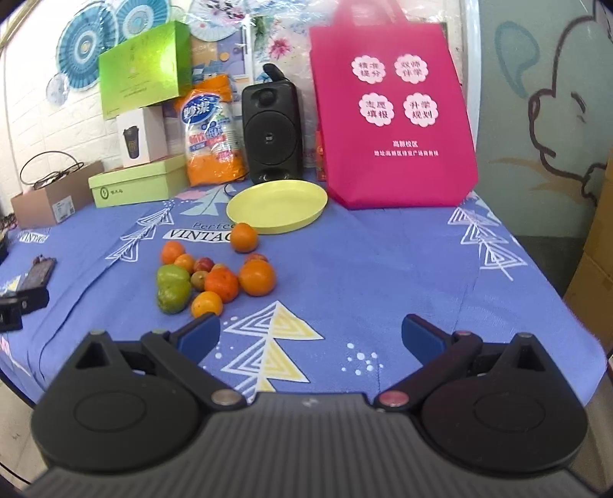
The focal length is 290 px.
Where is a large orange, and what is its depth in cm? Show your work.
Pixel: (256, 275)
Endpoints: (238, 277), (276, 277)
Apparent size = 276 − 238 = 38 px
Physical size ≈ 4.4 cm
Distance from the camera = focal length × physical size ÷ apparent size = 290 × 4.4 ÷ 38 = 33.6 cm
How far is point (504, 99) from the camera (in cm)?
54.9
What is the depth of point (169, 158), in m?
0.60
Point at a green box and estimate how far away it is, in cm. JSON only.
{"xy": [148, 69], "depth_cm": 52.4}
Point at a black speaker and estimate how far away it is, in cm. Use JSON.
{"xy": [271, 113], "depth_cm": 54.4}
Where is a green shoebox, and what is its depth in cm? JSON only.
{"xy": [158, 180], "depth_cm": 59.1}
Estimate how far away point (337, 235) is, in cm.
43.8
